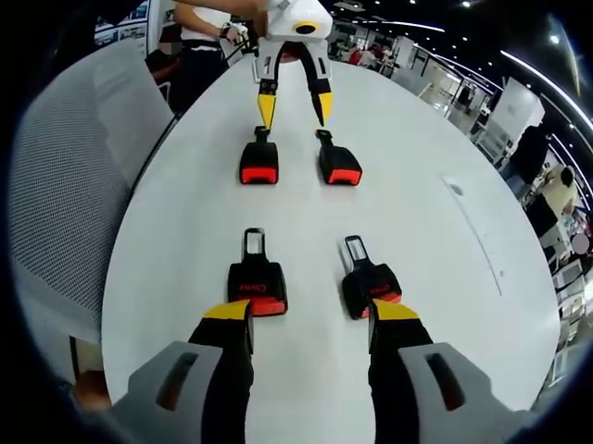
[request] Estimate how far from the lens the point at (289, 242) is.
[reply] 20.5 cm
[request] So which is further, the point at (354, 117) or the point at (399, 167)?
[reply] the point at (354, 117)
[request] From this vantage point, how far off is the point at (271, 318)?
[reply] 15.6 cm
